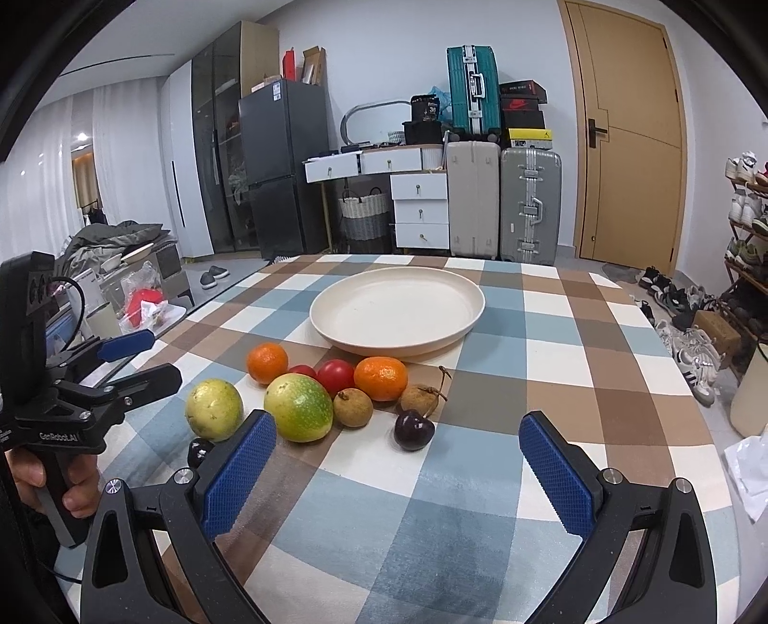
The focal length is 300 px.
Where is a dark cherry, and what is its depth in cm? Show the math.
Position in the image: (414, 432)
Opposite edges: (396, 420), (428, 443)
Apparent size = sqrt((428 - 396)**2 + (443 - 420)**2) = 39 px
Actual size ~ 2.6 cm
Depth = focal length * actual size / apparent size = 300 * 2.6 / 39 = 20.0 cm
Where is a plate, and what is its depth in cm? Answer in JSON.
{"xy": [398, 310], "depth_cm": 35.6}
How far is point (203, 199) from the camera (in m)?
2.36
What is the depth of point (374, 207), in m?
1.81
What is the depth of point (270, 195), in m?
1.99
